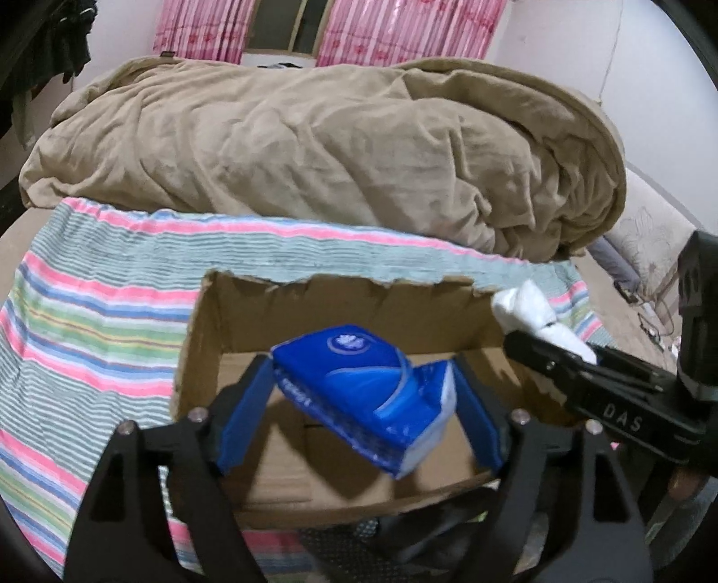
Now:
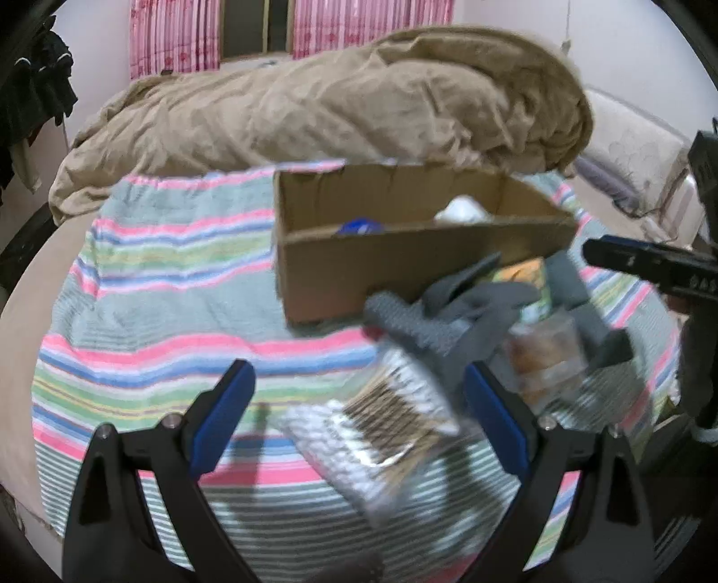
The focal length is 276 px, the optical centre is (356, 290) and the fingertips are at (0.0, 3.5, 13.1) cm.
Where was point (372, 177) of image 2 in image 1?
[352, 297]
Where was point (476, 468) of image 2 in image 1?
out of view
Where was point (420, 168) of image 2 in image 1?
[426, 289]
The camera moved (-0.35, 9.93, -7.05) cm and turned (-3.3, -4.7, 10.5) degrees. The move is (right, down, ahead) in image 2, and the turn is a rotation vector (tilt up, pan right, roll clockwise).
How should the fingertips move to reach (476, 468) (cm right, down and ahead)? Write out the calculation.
Same point in image 1: out of view, so can't triangulate
Depth ~ 11.7 cm
Right of the camera ~ 6.6 cm
Down from the camera ~ 9.8 cm
From the fingertips = (right, down, depth) - fingertips = (6.6, 9.8, 11.7) - (0.0, 3.5, 13.1) = (6.6, 6.3, -1.4) cm
Between the fingers? no
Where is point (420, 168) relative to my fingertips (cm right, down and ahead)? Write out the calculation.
Same point in image 1: (426, 289)
Lens distortion: too large to triangulate
Depth ~ 24.7 cm
Right of the camera ~ 6.3 cm
Down from the camera ~ -12.0 cm
From the fingertips = (right, down, depth) - fingertips = (6.3, -12.0, 24.7) - (0.0, 3.5, 13.1) = (6.3, -15.5, 11.6) cm
Between the fingers? no
